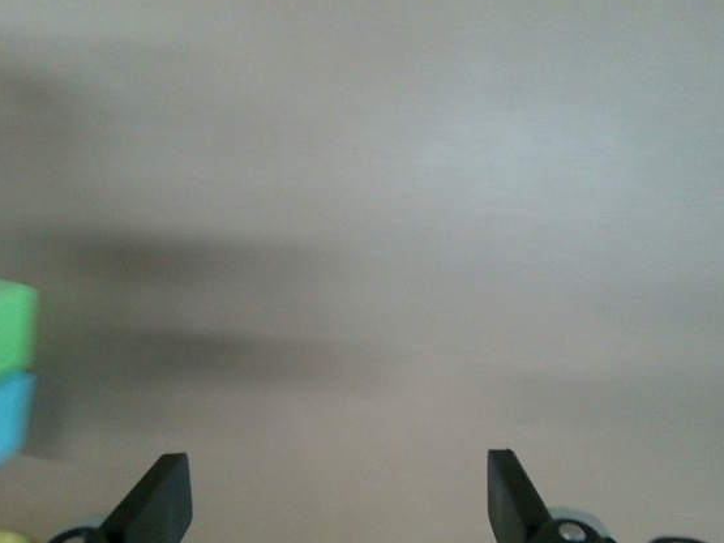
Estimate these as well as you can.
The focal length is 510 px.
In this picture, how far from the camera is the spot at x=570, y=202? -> approx. 36.5 cm
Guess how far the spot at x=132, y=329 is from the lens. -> approx. 37.5 cm
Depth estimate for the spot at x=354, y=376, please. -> approx. 38.2 cm
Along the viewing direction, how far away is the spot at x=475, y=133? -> approx. 35.7 cm
